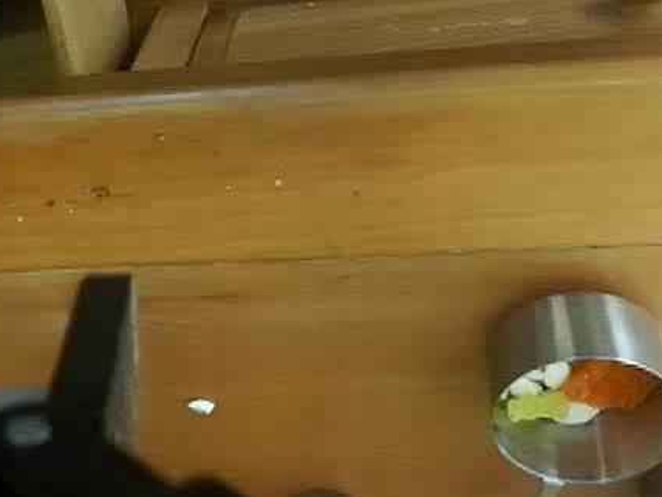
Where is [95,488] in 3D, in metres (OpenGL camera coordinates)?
(-0.022, -0.022, -0.104)

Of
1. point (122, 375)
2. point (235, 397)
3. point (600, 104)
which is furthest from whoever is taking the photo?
point (235, 397)

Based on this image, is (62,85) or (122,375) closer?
(122,375)

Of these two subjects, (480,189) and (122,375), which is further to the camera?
(480,189)

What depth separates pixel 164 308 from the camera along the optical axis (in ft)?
1.805

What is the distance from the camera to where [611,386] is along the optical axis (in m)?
0.532

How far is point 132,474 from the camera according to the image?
4.18 inches

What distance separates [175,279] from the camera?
0.541 m

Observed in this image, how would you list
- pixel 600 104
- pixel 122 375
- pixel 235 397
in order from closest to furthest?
pixel 122 375
pixel 600 104
pixel 235 397

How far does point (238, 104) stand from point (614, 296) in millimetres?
191

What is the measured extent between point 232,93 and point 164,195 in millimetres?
60

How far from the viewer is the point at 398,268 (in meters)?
0.531

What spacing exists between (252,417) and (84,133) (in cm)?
17.5

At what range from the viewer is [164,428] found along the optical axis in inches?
23.30

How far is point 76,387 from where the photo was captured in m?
0.125

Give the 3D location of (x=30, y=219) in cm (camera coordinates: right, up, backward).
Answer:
(-14.3, 1.4, -52.7)

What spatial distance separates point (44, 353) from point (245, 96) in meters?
0.179

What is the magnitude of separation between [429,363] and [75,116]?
206 millimetres

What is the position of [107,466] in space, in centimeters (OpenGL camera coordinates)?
(-2.2, -2.1, -10.9)

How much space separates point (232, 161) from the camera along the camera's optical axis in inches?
19.89

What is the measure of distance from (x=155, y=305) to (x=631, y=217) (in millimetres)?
224

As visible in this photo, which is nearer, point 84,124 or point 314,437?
point 84,124

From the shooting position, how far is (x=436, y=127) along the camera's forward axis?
1.611ft
